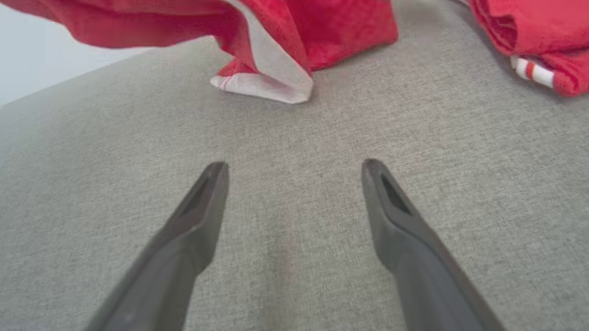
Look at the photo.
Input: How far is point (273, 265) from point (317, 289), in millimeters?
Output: 23 millimeters
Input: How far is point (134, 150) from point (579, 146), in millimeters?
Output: 252 millimeters
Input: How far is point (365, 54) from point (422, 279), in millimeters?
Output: 193 millimeters
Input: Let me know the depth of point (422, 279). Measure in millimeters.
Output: 69 millimeters
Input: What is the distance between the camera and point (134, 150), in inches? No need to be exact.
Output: 9 inches
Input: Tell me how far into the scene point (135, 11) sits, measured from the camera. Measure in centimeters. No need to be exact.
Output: 16 centimeters
